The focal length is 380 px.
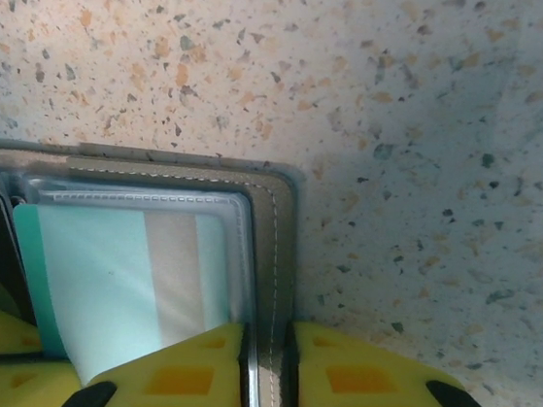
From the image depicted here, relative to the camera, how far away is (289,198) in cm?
8.1

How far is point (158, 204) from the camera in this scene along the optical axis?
8.4 centimetres

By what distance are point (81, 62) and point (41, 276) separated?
0.057 m

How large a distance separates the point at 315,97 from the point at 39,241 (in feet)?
0.256

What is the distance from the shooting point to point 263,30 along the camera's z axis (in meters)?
0.072

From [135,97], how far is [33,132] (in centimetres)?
3.6

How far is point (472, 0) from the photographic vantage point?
0.199 ft

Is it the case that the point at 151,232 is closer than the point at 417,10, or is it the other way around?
the point at 417,10

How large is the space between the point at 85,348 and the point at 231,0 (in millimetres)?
97

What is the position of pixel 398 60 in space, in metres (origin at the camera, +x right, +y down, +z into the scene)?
(0.022, -0.025, 0.067)

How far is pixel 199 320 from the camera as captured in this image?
0.302 ft

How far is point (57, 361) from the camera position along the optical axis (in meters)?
0.107

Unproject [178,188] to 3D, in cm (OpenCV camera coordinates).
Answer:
(-2.1, -0.3, 8.5)

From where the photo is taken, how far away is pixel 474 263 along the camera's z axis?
75 mm

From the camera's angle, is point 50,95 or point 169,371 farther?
point 50,95

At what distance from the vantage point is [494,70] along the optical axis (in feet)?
0.206

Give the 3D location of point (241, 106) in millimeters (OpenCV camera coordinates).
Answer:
(-6, -20, 79)

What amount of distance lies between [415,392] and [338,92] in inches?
2.10

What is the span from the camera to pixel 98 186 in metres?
0.090
